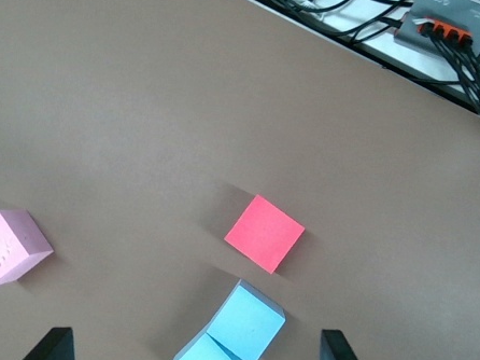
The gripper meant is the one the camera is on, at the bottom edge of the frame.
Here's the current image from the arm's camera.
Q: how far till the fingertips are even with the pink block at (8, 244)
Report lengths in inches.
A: It's 11.3 in.
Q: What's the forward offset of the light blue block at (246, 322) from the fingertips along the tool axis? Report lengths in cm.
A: About 26.0 cm along the axis.
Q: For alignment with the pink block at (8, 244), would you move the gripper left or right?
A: left
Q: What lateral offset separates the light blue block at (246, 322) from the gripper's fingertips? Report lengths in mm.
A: Probably 35 mm right.
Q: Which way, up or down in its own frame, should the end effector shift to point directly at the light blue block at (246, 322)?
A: The gripper should go down.
